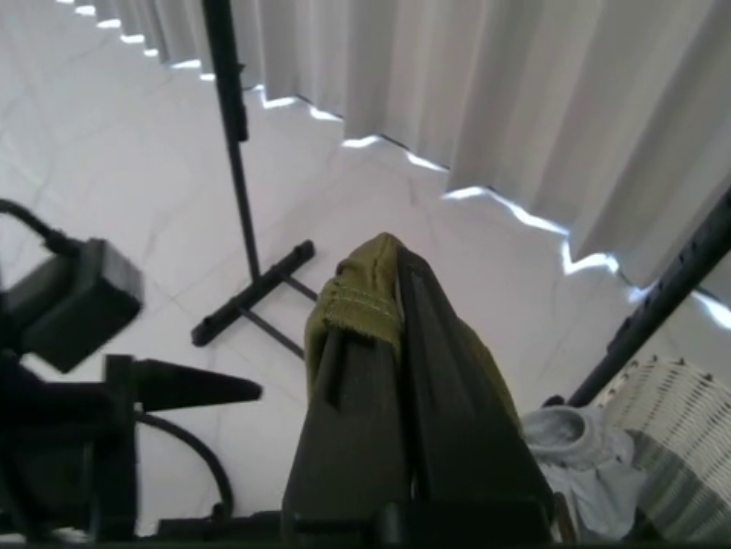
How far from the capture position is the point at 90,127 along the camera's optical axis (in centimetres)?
168.2

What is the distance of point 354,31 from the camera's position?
55.71 inches

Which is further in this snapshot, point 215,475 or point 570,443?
point 215,475

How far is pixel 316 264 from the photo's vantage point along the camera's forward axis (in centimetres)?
132.3

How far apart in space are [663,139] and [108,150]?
1.597 metres

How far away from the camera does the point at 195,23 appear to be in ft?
5.851

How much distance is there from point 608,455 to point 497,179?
114.5cm

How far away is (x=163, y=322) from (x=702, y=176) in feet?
4.139

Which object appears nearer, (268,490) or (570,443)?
(570,443)

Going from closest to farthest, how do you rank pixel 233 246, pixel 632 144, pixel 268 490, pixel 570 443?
pixel 570 443 < pixel 268 490 < pixel 632 144 < pixel 233 246

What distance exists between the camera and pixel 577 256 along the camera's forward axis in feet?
4.471

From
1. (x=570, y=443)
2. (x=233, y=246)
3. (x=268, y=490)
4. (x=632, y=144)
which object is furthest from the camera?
(x=233, y=246)

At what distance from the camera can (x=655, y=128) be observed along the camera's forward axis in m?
1.078

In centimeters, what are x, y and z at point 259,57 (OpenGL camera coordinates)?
(-37.2, 76.2, -170.6)

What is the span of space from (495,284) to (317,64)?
0.961 metres

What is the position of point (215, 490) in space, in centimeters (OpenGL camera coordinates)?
(-28.9, -41.4, -92.9)

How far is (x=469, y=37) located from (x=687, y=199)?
0.655m

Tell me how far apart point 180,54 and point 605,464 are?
205.6cm

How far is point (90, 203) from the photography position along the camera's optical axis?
4.705 feet

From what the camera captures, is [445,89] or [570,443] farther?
[445,89]

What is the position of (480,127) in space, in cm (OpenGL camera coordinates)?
(31.9, 41.0, -138.4)

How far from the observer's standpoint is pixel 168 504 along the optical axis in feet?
2.986

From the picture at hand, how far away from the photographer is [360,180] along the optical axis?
1566 mm
